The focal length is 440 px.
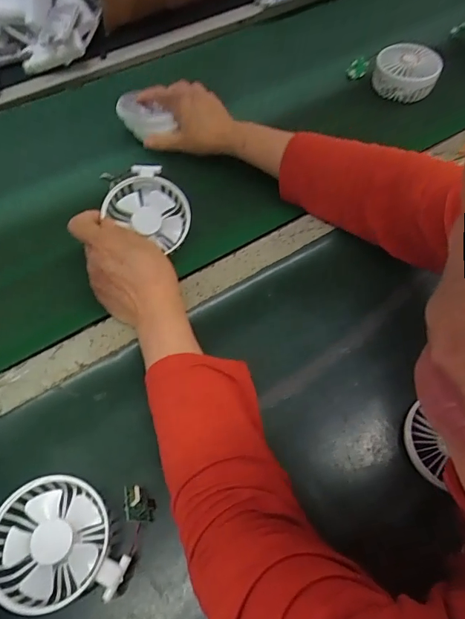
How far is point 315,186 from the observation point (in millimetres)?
481

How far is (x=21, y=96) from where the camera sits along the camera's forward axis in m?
0.612

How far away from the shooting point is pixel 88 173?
55.0cm

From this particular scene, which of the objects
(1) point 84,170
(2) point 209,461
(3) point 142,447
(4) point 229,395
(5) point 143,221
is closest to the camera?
(2) point 209,461

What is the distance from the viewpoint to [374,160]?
0.443 metres

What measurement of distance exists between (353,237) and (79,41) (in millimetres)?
475

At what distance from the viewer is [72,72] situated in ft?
2.074

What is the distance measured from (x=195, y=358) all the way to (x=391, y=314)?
0.689ft

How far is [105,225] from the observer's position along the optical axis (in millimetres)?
435

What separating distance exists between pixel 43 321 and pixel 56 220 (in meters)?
0.143

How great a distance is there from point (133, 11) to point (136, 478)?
0.673 metres

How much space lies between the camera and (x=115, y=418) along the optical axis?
0.405 meters

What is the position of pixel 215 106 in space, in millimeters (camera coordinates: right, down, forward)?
(-20, -240, 521)

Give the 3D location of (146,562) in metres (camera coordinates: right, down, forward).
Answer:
(-0.068, 0.201, 0.351)

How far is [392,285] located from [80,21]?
565 millimetres

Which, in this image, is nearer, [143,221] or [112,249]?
[112,249]

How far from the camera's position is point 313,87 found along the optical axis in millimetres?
619

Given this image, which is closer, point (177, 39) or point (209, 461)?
point (209, 461)

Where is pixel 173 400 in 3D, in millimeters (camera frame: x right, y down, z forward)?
(-48, 73, 355)

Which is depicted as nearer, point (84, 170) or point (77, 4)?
point (84, 170)

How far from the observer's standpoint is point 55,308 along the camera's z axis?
1.522ft

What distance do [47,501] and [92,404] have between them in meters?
0.087

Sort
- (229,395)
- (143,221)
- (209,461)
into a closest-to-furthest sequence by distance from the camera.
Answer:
(209,461)
(229,395)
(143,221)
